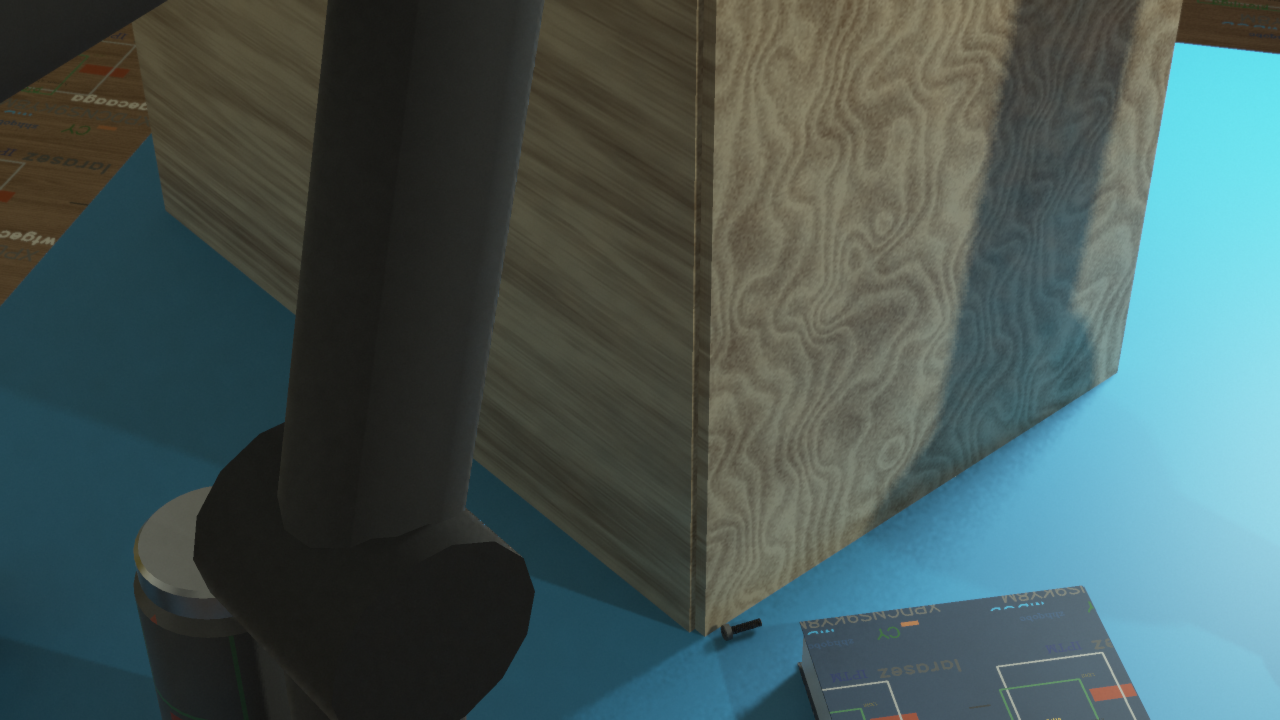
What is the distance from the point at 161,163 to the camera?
3.897ft

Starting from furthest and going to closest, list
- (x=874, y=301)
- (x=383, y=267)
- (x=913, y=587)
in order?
(x=913, y=587)
(x=874, y=301)
(x=383, y=267)

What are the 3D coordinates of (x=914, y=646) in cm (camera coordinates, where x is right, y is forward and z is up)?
(12.1, 88.2, -12.6)

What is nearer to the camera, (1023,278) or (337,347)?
(337,347)

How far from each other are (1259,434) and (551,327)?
387mm

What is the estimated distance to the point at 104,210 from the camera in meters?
1.214

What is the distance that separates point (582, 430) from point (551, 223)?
10.8 centimetres

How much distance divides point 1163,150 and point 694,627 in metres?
0.518

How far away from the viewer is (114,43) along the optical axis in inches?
124.11

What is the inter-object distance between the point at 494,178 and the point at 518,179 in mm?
290

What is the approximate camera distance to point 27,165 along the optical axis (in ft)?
9.406

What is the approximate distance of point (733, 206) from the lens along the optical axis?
2.592ft

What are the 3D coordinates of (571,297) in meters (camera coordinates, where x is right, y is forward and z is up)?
(-0.030, 0.886, 0.028)

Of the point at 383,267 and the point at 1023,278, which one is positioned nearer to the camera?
the point at 383,267

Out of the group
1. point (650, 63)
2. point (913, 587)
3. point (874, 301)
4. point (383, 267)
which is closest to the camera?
point (383, 267)

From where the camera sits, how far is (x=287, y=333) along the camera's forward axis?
111.4cm

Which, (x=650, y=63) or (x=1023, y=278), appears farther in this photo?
(x=1023, y=278)

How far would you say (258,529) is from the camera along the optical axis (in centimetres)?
66.0

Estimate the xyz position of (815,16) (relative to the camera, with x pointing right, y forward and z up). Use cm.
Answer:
(6.7, 76.9, 13.2)

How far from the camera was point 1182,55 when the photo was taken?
1357 mm

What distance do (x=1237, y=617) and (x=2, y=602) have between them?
22.82 inches

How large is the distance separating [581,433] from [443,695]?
0.273 m

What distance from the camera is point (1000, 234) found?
93.4 cm
